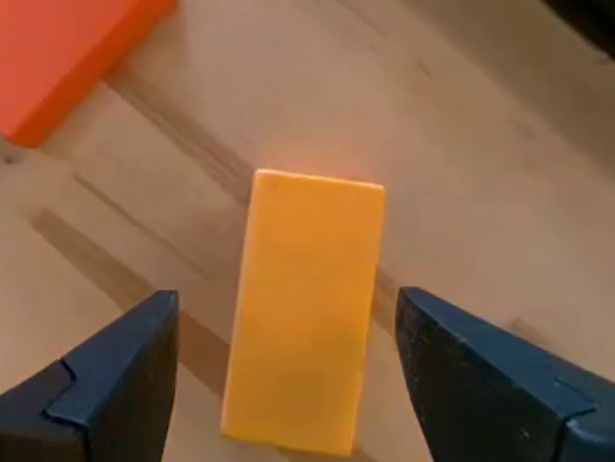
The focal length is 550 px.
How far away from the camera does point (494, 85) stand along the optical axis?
158 millimetres

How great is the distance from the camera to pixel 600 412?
0.065m

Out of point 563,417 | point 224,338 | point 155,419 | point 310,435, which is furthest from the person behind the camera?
point 224,338

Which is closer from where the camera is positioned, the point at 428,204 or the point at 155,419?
the point at 155,419

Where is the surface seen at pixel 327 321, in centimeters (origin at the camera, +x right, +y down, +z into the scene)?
(0.4, 2.0, 12.3)

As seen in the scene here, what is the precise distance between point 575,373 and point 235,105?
10.8cm

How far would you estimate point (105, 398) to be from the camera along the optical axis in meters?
0.063

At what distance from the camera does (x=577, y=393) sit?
0.227 ft

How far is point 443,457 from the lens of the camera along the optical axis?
0.298 ft

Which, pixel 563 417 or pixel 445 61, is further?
pixel 445 61

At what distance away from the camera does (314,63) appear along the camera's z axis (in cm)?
15.3

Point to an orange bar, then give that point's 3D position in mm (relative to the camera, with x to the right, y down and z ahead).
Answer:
[302, 309], at (-2, 17, 122)

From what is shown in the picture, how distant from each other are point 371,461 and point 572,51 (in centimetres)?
12.7

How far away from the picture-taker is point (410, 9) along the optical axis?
156mm

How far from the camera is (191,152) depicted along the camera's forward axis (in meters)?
0.150

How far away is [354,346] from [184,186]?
2.52 inches

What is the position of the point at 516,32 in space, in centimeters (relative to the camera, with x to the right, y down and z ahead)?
(5.7, -5.5, 15.8)

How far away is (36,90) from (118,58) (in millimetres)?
25
